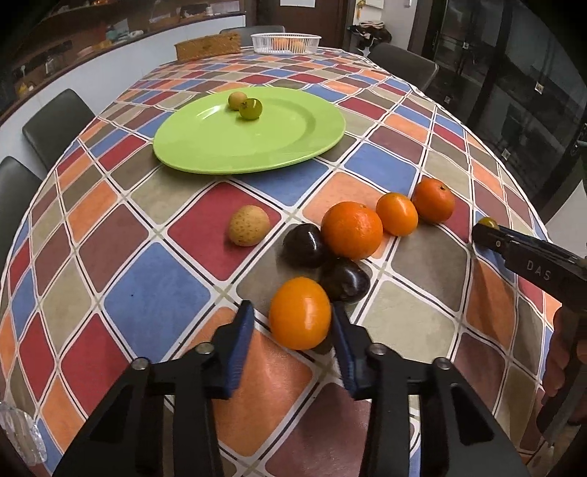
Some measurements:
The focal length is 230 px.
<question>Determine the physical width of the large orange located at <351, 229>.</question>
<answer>3.9 cm or so.</answer>
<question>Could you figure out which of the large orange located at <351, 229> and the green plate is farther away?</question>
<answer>I'd go with the green plate.</answer>
